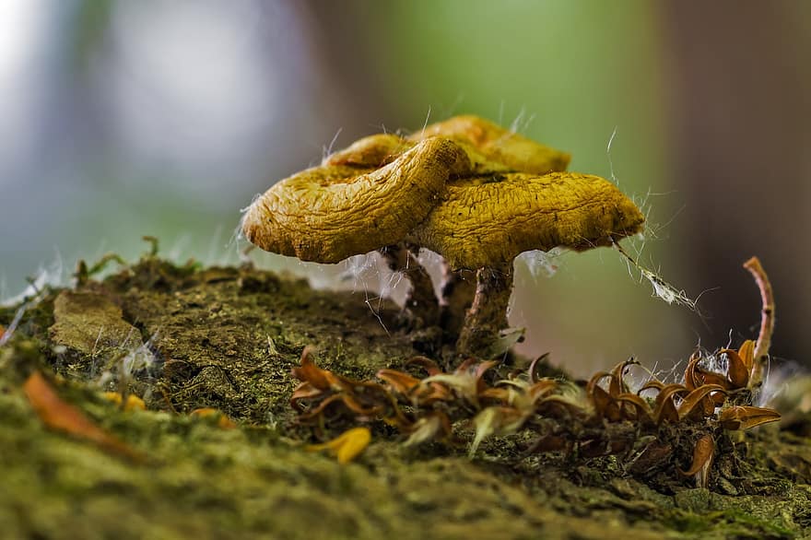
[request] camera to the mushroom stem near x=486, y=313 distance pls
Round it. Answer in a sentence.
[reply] The depth is 0.13 metres.
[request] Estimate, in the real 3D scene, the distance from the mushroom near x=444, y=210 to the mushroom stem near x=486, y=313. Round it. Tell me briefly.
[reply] Looks like 0.02 metres.
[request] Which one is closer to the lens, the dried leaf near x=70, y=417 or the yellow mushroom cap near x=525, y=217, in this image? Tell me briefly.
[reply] The dried leaf, it seems.
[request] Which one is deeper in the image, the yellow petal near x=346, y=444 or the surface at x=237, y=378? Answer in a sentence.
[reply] The surface at x=237, y=378 is more distant.
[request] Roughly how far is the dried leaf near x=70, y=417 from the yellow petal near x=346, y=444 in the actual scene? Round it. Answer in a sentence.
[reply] It comes to 0.03 metres.
